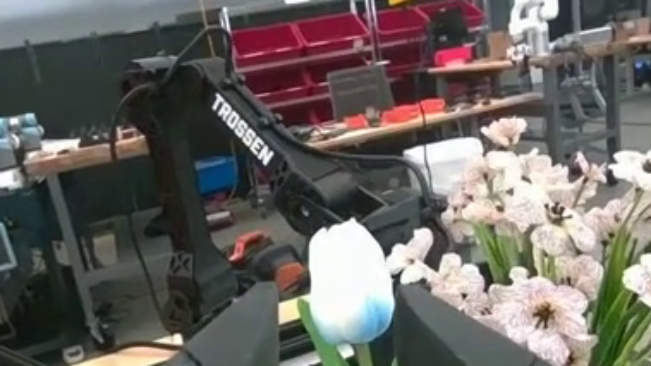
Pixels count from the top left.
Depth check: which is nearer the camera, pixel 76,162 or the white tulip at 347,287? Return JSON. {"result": "white tulip at 347,287"}
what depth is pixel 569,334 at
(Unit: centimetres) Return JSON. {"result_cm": 23.0}
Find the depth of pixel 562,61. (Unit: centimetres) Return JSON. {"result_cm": 360.8}
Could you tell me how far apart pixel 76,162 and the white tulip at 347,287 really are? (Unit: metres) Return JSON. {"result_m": 2.507}
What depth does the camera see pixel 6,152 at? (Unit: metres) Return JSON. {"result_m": 2.390}
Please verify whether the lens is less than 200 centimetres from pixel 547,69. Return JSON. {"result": false}
